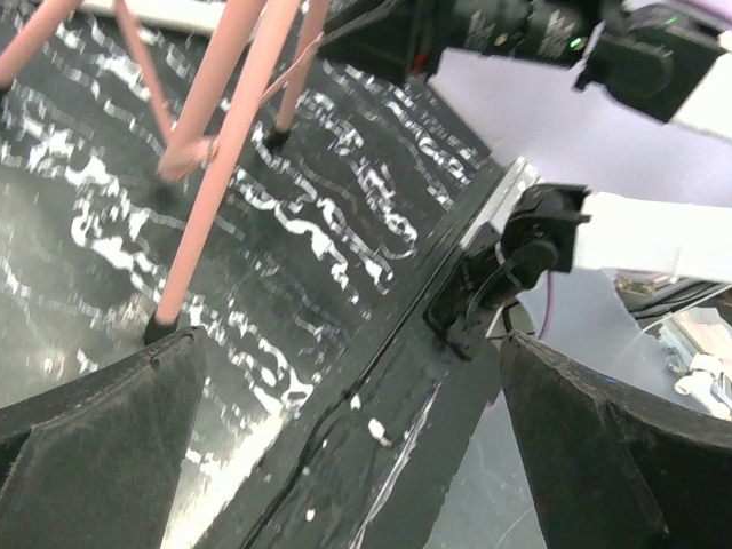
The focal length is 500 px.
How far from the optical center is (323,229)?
48.2 cm

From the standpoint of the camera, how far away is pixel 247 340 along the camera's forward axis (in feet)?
1.27

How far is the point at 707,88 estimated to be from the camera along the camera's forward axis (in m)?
0.34

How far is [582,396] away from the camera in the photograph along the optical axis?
0.10 m

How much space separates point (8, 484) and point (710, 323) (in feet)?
7.91

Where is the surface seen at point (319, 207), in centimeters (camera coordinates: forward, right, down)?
(49.2, -4.6, -6.6)

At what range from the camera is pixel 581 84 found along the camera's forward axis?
366 millimetres

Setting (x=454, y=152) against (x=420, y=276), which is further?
(x=454, y=152)

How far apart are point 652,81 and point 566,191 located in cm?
14.0

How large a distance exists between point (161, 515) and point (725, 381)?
3.149 ft

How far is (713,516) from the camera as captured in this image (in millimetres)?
61

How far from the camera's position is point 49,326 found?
12.34 inches

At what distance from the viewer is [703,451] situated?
0.06 meters

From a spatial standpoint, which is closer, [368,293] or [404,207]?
[368,293]

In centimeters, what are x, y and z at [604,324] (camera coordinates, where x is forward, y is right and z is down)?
(70.3, 33.9, 7.1)

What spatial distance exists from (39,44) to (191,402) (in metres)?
0.30

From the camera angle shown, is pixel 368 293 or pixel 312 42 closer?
pixel 312 42
